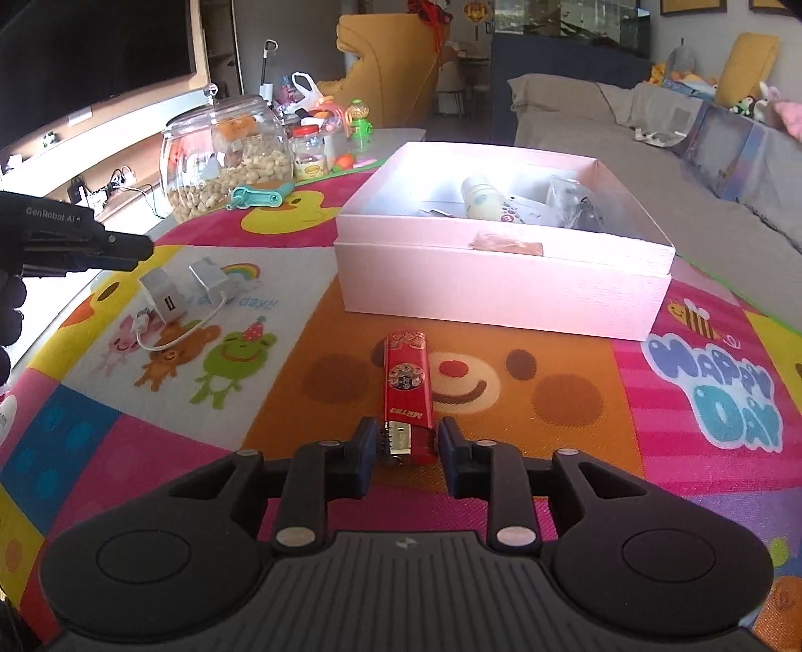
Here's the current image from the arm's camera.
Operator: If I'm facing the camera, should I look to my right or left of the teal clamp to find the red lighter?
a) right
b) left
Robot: b
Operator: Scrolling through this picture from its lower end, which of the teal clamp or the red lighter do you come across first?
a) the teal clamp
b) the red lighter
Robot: b
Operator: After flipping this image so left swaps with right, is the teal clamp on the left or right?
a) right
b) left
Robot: a
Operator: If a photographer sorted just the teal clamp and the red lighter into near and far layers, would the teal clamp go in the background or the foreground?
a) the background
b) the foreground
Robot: a
